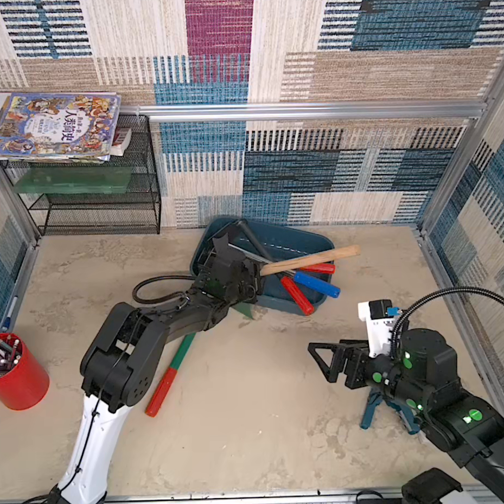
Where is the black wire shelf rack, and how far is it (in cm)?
(118, 196), 117.3 cm
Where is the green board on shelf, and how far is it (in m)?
(94, 180), 1.024 m
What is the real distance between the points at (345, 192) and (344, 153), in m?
0.14
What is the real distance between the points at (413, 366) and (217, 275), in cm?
38.4
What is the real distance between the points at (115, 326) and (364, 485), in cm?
58.0
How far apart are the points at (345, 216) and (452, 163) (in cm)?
30.7
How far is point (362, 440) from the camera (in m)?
0.85
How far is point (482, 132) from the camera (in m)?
0.99
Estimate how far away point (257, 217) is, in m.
1.25
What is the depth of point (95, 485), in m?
0.64
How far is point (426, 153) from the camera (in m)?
1.09
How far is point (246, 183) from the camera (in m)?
1.16
